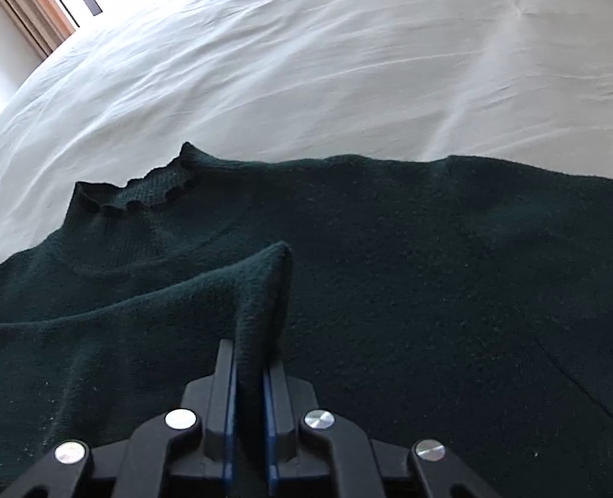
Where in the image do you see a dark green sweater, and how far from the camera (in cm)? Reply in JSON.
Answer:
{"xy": [426, 272], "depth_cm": 16.4}

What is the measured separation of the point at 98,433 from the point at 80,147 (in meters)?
0.355

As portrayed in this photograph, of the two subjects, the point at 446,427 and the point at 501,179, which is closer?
the point at 446,427

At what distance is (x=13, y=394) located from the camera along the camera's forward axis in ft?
0.535

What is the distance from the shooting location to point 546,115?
227 mm

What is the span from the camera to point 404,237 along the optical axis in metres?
0.177

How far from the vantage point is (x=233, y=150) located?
0.271 m

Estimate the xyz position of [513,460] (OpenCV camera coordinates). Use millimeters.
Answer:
(85, 80, 109)

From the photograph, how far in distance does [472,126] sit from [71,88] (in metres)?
0.652

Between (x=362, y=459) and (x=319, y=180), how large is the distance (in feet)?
0.525

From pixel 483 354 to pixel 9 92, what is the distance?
7.566 ft

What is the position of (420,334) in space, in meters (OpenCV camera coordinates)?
(0.049, 0.036, 0.148)

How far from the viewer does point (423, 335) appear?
0.482ft

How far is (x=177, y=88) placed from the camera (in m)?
0.378

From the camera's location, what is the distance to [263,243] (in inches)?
7.53

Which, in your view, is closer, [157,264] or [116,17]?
[157,264]

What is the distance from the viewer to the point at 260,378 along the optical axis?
106 millimetres

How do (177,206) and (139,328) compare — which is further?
(177,206)
